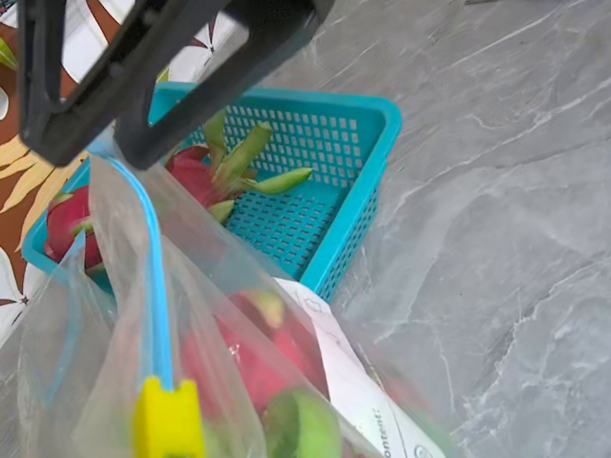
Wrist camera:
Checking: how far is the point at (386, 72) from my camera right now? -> 619mm
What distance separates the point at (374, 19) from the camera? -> 694mm
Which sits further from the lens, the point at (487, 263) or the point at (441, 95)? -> The point at (441, 95)
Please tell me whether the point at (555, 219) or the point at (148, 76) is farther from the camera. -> The point at (555, 219)
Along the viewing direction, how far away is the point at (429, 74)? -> 587mm
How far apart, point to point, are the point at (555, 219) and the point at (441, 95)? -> 196mm
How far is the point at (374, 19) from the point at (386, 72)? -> 120mm
